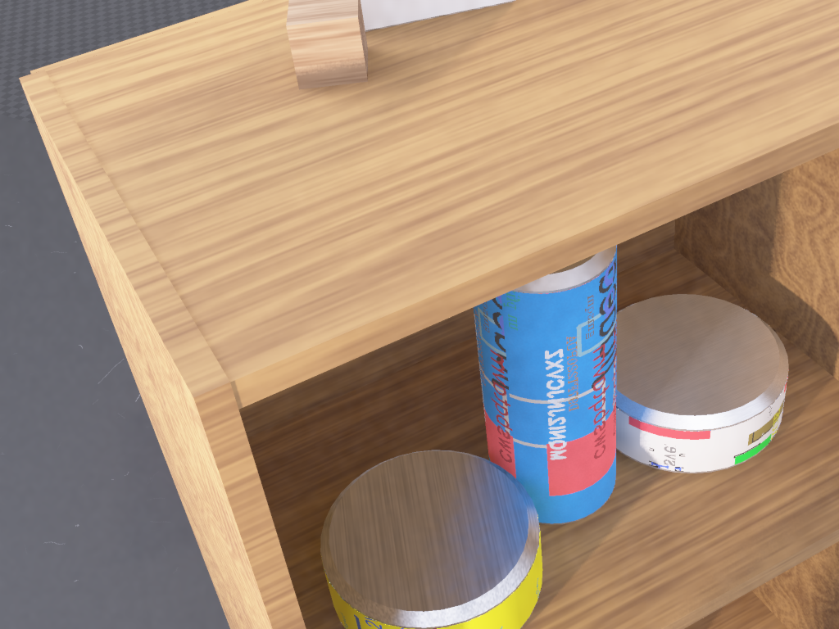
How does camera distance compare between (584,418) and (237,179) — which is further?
(584,418)

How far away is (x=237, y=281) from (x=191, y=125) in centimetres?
8.3

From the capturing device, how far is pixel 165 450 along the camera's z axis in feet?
1.554

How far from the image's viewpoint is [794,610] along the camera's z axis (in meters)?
0.634

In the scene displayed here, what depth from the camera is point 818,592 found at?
23.74 inches

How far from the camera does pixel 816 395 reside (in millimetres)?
510

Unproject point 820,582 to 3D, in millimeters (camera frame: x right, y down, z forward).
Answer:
(212, 142, 598)

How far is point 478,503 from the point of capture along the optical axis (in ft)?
1.443

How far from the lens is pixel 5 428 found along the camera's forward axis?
860 mm

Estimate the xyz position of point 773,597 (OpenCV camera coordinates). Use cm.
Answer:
(20.3, 16.3, 65.1)

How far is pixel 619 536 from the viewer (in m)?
0.463

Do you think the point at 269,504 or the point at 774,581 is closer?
the point at 269,504

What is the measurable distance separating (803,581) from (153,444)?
18.14 inches

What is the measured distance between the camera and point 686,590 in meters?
0.440

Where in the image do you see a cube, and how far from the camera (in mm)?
(328,42), 349 mm

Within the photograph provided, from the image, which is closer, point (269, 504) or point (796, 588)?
point (269, 504)

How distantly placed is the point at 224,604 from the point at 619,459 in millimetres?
203

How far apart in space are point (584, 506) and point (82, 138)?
0.244m
